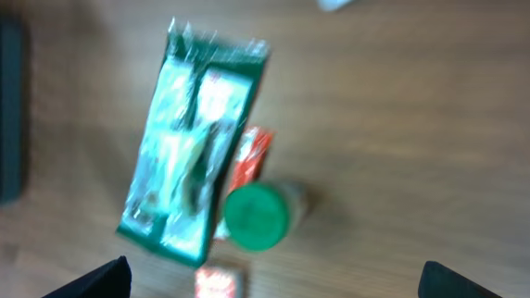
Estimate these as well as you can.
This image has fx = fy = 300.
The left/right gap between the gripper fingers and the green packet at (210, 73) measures 8.1 cm left.
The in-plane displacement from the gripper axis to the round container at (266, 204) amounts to 0.9 cm left and 7.5 cm down.
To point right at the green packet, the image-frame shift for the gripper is up.
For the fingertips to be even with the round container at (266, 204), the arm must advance 16.5 cm.
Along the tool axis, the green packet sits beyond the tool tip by 31.0 cm.
